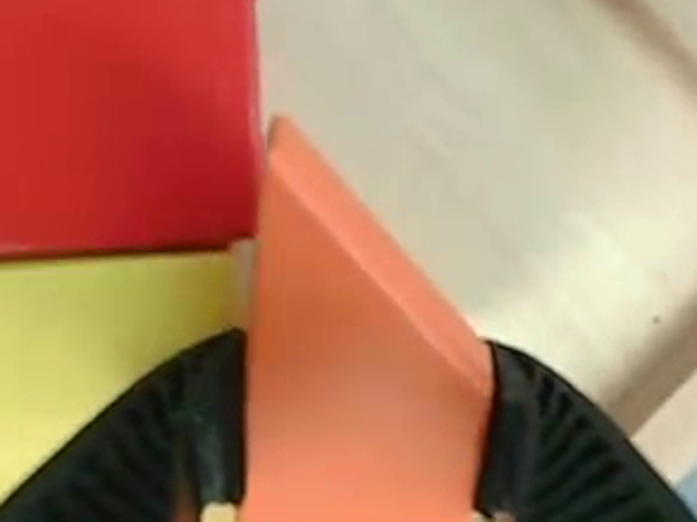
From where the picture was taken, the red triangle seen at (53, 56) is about 4.3 inches away.
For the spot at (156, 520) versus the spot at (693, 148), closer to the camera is the spot at (156, 520).
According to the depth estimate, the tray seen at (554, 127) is 4.8 inches from the camera.
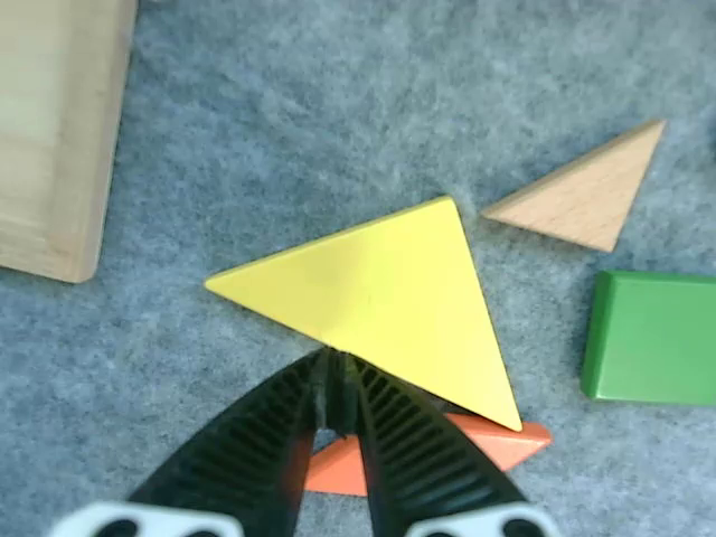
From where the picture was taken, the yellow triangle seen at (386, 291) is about 5.2 inches away.
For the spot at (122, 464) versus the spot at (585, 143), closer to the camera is the spot at (585, 143).
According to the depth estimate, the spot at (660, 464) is 6.0 inches from the camera.
